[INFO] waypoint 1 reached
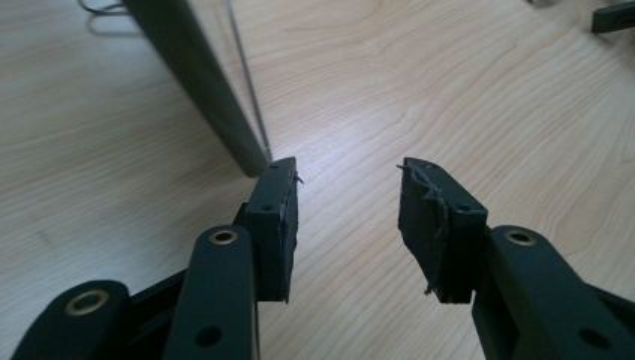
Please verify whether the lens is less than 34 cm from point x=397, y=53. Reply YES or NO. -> YES
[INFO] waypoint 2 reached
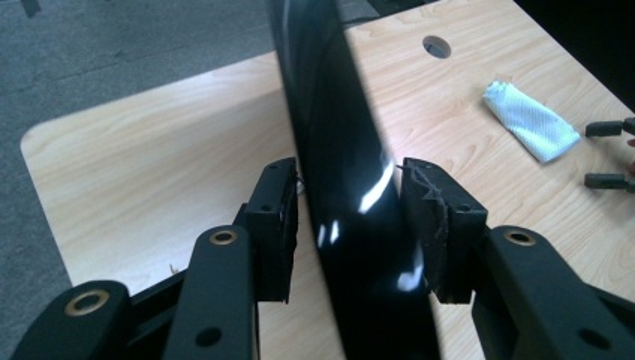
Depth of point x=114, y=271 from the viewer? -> around 28.5 cm
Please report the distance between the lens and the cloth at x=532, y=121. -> around 44.6 cm
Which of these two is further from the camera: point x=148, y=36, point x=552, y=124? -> point x=148, y=36
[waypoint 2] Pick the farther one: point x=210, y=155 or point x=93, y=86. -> point x=93, y=86
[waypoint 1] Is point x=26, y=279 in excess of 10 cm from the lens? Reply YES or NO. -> YES
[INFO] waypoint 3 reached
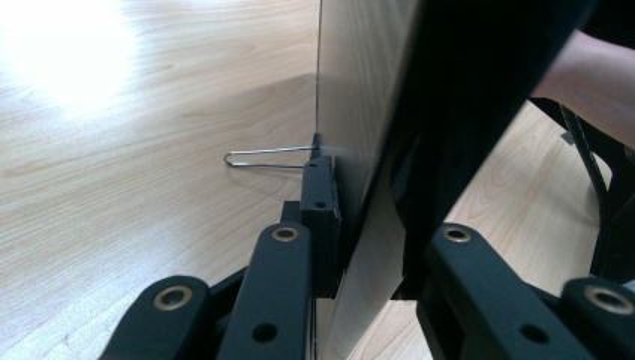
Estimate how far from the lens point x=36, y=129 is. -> around 21.5 cm
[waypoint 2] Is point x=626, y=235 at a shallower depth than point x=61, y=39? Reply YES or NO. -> YES
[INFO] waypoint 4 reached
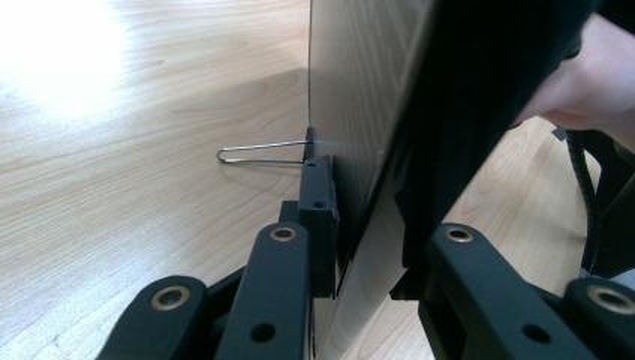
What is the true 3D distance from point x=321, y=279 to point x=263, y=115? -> around 23.3 cm
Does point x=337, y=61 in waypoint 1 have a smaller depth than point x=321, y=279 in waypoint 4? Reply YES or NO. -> NO
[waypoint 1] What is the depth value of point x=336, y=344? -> around 15.0 cm
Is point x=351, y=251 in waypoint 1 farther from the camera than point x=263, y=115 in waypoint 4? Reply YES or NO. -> NO
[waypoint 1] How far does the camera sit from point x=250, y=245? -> around 7.1 cm
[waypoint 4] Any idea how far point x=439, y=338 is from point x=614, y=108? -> around 20.8 cm
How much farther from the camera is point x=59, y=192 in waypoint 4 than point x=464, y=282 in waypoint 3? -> 13.4 cm
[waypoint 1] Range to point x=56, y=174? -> around 15.0 cm
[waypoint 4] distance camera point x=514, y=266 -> around 30.5 cm
